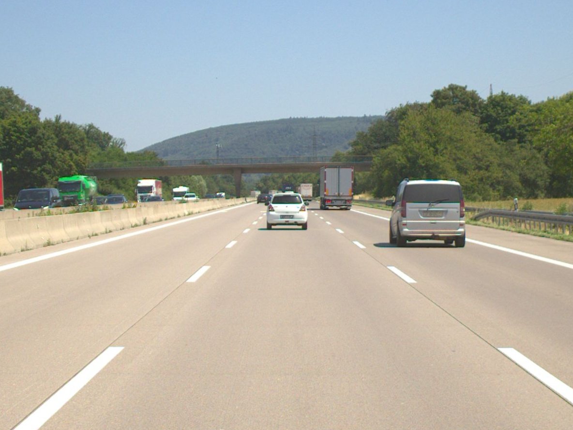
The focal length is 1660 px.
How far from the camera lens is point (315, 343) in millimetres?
16583

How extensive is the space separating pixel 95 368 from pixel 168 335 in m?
3.32

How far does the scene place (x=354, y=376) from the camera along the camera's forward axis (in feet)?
44.8

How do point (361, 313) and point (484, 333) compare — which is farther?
point (361, 313)

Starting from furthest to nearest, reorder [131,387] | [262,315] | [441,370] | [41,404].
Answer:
[262,315]
[441,370]
[131,387]
[41,404]

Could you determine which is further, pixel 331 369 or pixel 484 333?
pixel 484 333

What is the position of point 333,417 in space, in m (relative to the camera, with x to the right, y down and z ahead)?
(0.32, 1.36, 11.20)

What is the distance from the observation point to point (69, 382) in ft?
43.0

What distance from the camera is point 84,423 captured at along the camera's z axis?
10.8 metres

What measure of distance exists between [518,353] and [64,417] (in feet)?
19.0

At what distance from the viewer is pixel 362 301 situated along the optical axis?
22746mm

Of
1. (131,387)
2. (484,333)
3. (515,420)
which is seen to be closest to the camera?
(515,420)

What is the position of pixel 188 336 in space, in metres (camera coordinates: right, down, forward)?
(-1.02, 1.26, 17.28)

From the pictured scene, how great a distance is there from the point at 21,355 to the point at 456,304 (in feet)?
27.6

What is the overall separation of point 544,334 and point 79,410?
24.6 ft

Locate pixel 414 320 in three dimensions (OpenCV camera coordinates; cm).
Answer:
(152, 123, 1953)

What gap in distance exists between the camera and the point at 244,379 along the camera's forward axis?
13.4 metres

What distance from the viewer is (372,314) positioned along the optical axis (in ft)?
67.0

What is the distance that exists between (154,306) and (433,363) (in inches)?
297

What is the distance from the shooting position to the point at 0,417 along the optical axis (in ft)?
36.8

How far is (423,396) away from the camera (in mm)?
12268

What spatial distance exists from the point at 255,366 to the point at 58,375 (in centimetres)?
177

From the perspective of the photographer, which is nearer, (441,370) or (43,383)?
(43,383)
